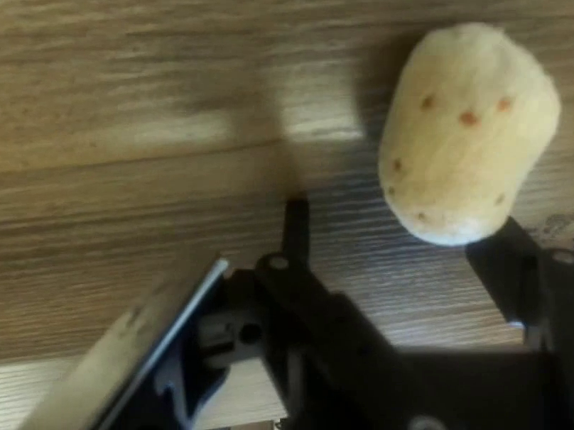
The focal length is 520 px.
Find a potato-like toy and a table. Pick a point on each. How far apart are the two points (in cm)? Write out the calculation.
Potato-like toy: pixel (469, 139), depth: about 11.8 cm
Table: pixel (69, 90), depth: about 12.7 cm
Offset across the image: about 9.5 cm
Depth offset = 12.7 - 11.8 = 0.9 cm
Total distance = sqrt(offset across the image^2 + depth offset^2) = sqrt(9.5^2 + 0.9^2) = 9.5 cm
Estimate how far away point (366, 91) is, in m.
0.139
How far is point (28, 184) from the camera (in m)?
0.144
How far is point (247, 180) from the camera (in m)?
0.153
